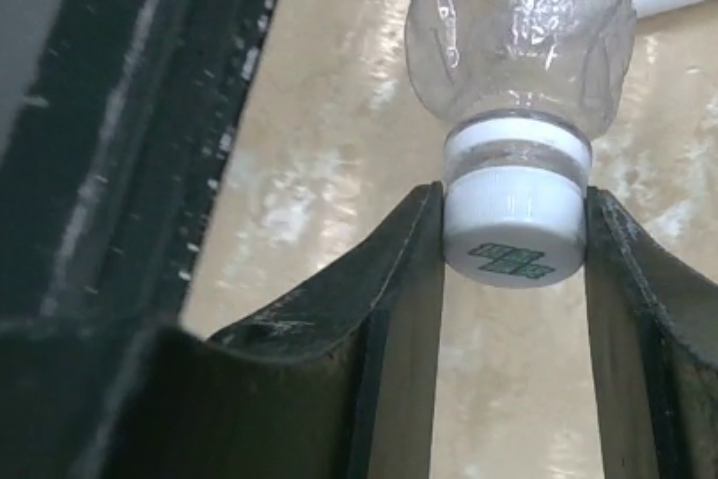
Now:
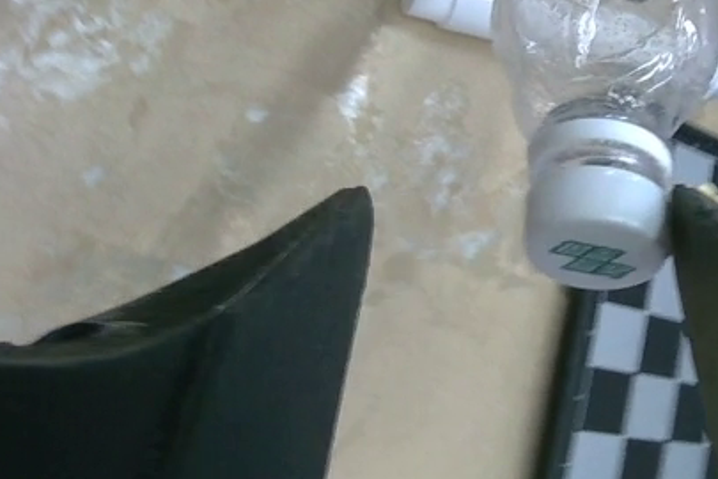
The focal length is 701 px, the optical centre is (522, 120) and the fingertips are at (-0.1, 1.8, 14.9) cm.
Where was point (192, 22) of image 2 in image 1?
[351, 142]
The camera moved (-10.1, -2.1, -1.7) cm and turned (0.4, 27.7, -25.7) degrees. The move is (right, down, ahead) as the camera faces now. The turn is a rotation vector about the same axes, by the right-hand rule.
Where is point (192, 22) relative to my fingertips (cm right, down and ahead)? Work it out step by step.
Match in image 1: (351, 142)
Lens distortion: small
Without the rotation = (351, 142) rotated by (-0.4, -27.7, 25.7) degrees = (-72, -35)
Disparity in x = -72 - 192 = -264 px
Pixels from centre = -72 - 522 = -594 px
Depth = (focal length × move right - pixels from centre × move ahead) / disparity = (701 × (-10.1) - (-594) × (-1.7)) / (-264) = (-7080.1 - 1009.8) / (-264) = -8089.9 / (-264) = 30.6 cm
Right of the camera ≈ -14.6 cm
Down from the camera ≈ -4.3 cm
From the fingertips = (right, down, depth) - fingertips = (-14.6, -4.3, 30.6) - (-0.1, 1.8, 14.9) = (-14.5, -6.1, 15.7) cm
Would the fingertips close on that exact spot? no
